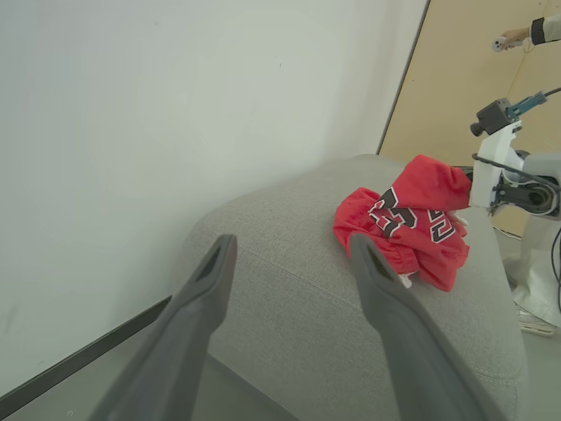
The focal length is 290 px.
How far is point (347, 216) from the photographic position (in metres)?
0.42

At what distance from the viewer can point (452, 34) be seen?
1.45 meters

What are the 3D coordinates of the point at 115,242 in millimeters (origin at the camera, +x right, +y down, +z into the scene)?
(-282, 56, 506)

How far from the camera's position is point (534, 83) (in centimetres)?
135.4

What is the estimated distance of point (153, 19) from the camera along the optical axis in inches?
15.71

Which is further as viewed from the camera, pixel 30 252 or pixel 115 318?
pixel 115 318

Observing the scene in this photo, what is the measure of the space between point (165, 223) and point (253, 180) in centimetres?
26.6

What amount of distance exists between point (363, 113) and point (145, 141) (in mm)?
1087

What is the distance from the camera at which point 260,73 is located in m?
0.62

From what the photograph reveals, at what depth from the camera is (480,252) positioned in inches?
19.99

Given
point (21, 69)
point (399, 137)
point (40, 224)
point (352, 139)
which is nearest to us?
point (21, 69)

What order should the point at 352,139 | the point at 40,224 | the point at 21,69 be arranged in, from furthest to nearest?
the point at 352,139 > the point at 40,224 > the point at 21,69

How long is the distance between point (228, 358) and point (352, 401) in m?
0.20

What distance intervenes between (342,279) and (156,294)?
45.3cm

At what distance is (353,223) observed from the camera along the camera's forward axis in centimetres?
41.3

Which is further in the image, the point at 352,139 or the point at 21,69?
the point at 352,139

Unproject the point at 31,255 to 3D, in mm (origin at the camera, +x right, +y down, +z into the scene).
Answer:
(-341, 62, 401)

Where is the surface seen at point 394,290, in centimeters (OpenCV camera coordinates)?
(3.1, 2.2, 7.6)

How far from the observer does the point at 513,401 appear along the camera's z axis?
0.30 meters

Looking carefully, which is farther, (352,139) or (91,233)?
(352,139)

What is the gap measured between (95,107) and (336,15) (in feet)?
2.28

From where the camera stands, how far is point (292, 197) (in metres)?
0.56

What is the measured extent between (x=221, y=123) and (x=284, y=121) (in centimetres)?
23.8
